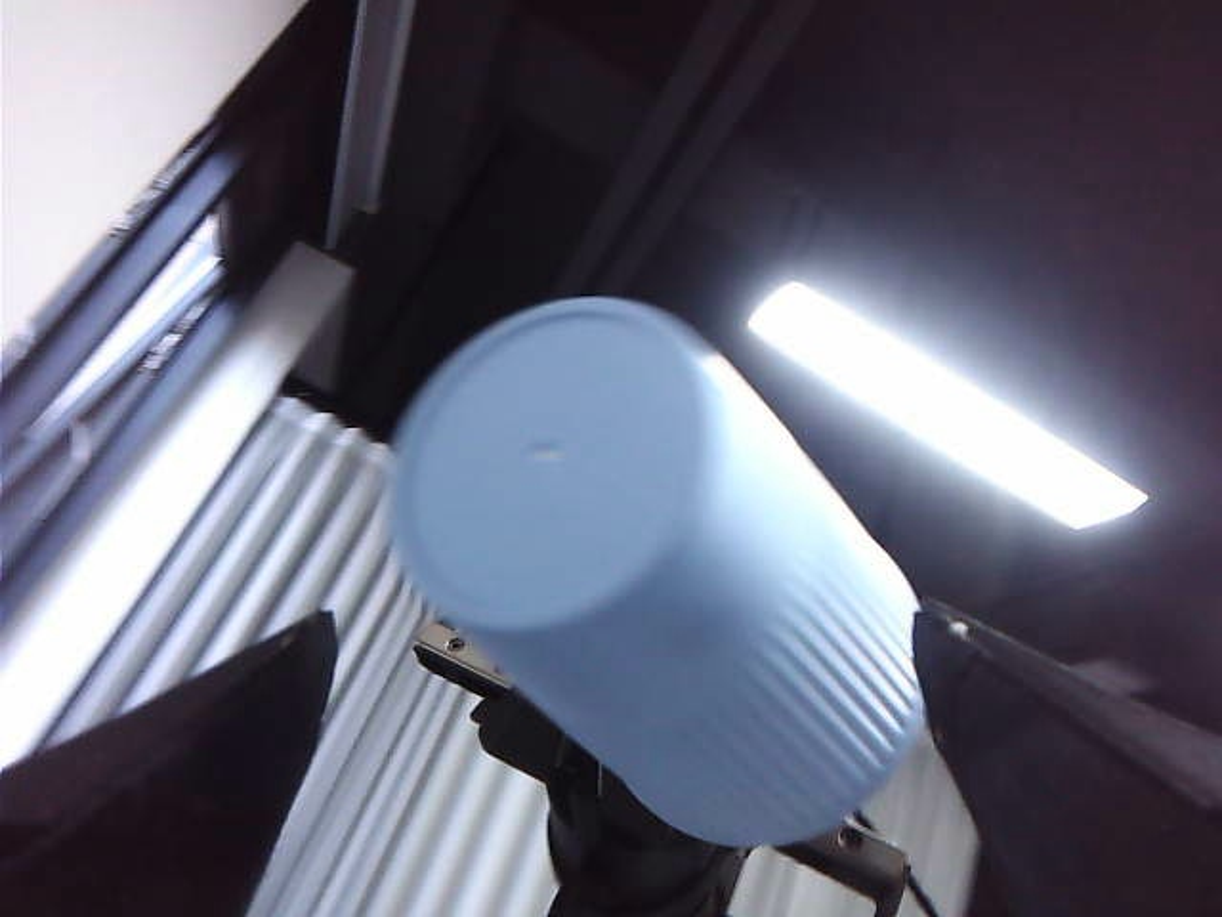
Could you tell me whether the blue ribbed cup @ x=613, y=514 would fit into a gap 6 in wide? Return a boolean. true
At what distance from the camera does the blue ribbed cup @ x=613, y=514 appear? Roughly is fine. 0.15 m
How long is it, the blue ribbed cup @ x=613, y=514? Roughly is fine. 0.12 m
